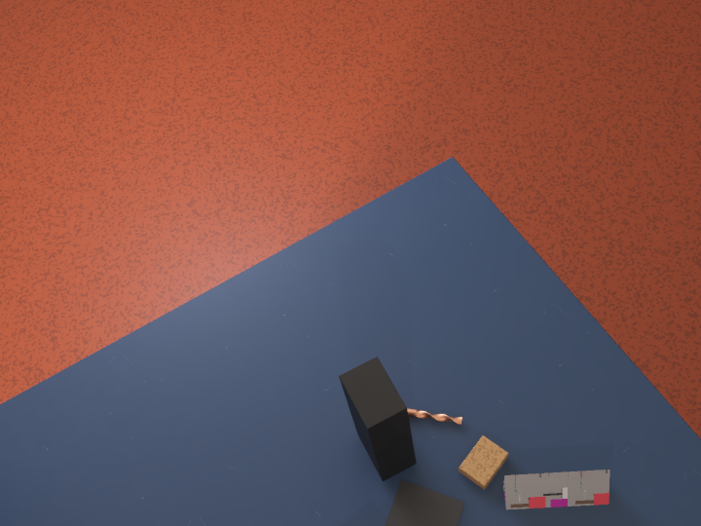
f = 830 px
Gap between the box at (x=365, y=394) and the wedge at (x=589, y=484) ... 11.3cm
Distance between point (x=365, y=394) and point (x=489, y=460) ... 22.5cm
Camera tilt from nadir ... 33°
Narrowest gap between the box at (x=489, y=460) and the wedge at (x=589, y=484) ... 1.6cm
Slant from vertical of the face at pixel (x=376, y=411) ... 90°
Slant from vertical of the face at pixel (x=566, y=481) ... 32°
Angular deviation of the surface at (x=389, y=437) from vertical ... 0°
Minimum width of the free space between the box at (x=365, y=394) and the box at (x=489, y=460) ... 5.5cm
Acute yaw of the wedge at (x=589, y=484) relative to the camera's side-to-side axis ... 1°
